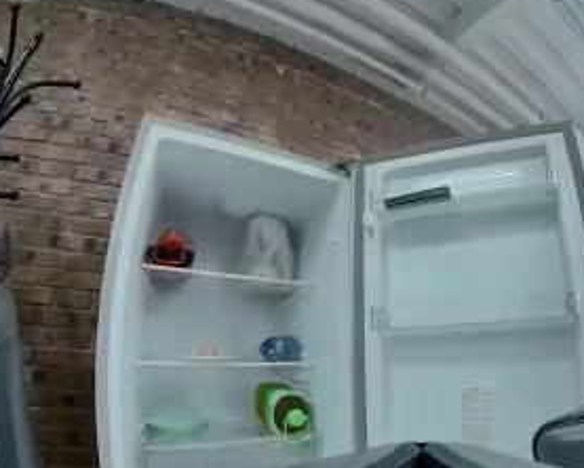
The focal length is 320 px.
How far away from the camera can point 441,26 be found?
5.497 feet

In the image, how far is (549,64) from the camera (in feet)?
5.359

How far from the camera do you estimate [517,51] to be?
5.405 ft

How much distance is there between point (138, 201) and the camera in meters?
0.621

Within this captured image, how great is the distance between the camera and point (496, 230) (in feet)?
1.562

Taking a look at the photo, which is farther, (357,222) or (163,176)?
(163,176)

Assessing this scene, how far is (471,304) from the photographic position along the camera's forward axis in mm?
467

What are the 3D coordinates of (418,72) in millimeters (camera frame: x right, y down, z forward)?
(651, -954, 1662)

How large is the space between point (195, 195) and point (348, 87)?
48.96 inches

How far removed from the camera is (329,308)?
733 millimetres

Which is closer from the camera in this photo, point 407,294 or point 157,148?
point 407,294

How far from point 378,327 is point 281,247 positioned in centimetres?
43.7

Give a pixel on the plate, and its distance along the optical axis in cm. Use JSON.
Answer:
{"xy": [176, 424], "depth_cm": 75.4}

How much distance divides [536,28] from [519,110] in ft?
1.839

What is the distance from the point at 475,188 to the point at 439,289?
0.664ft

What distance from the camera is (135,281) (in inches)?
26.29

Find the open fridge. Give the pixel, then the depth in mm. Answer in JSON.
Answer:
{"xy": [224, 313], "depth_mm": 1007}

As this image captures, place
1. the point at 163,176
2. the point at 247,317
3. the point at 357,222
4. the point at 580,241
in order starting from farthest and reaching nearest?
the point at 247,317 → the point at 163,176 → the point at 357,222 → the point at 580,241

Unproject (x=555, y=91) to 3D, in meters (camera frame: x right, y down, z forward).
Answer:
(1.892, -1.226, 1.815)
